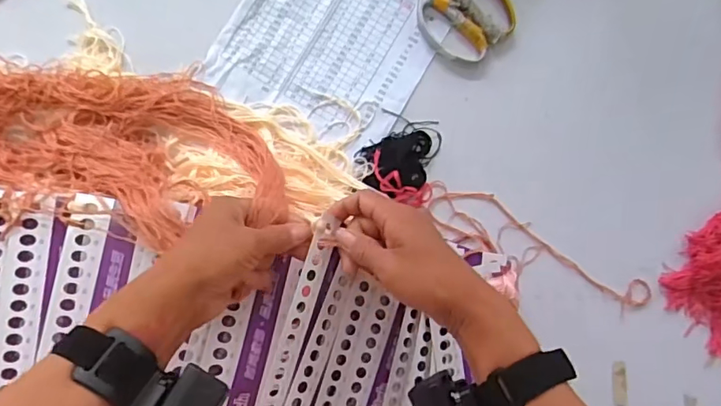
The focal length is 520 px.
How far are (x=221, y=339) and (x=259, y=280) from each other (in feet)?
0.23

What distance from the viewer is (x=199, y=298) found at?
354 mm

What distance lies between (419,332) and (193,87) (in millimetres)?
338

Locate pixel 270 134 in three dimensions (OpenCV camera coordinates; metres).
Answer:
(-0.093, -0.071, 0.538)

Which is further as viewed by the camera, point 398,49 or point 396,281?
point 398,49

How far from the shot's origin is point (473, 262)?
0.52 meters

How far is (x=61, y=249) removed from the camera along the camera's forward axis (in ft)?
1.42

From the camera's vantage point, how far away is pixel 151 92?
0.53 m

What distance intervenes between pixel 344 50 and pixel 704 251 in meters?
0.45

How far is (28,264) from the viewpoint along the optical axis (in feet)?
1.42

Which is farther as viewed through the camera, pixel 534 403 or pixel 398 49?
pixel 398 49

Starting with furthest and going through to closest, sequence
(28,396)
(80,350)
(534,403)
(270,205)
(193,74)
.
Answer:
(193,74)
(270,205)
(534,403)
(80,350)
(28,396)

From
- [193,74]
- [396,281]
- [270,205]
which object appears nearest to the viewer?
[396,281]

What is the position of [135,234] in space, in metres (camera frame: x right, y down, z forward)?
(-0.193, 0.027, 0.447)

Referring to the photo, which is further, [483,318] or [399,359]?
[399,359]

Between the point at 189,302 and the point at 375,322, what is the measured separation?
0.19 m

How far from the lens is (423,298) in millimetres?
378

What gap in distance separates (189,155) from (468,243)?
30.3cm

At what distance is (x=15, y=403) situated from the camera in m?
0.27

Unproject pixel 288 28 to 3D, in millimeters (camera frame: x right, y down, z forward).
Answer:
(-78, -188, 560)

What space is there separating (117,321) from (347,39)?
0.38 meters

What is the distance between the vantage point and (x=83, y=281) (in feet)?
1.43

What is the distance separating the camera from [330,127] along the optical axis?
554 millimetres
